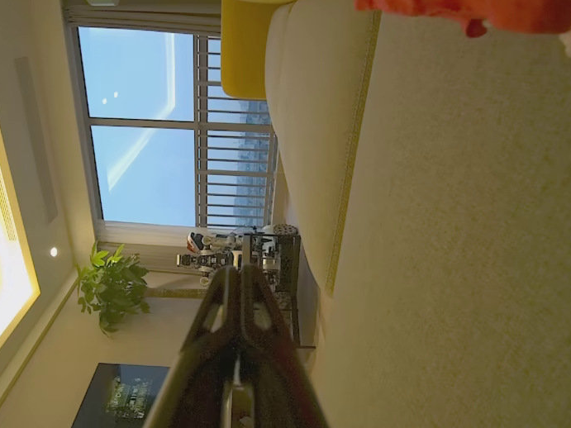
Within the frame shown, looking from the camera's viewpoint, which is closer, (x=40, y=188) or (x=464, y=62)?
(x=464, y=62)

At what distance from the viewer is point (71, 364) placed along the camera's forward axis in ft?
10.40

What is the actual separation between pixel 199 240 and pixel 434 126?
3.75 metres

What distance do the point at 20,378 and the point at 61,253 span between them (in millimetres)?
1455

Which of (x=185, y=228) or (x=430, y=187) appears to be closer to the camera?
(x=430, y=187)

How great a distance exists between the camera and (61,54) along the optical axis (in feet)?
11.44

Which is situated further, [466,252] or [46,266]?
[46,266]

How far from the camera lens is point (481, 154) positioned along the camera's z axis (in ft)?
0.69

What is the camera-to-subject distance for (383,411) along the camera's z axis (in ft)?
1.01

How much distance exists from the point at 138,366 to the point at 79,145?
221.3cm

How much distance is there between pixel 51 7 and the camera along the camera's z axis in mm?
3337

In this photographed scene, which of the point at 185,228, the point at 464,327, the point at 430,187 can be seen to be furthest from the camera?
the point at 185,228

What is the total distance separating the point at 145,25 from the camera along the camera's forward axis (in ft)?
11.50

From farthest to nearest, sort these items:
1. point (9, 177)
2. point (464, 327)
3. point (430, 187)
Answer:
1. point (9, 177)
2. point (430, 187)
3. point (464, 327)

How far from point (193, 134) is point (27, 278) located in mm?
2144

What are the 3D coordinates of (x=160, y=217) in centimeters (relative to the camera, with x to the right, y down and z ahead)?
(-143.0, 4.2, 455.0)

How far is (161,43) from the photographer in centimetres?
377.8

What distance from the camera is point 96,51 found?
3761 mm

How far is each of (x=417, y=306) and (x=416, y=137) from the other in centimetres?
10.8

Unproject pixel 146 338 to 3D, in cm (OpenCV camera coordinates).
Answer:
(-125.8, 113.2, 351.5)

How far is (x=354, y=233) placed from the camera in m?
0.41

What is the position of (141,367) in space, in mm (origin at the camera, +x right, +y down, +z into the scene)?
(-1178, 1263, 3158)

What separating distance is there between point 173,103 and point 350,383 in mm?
4039
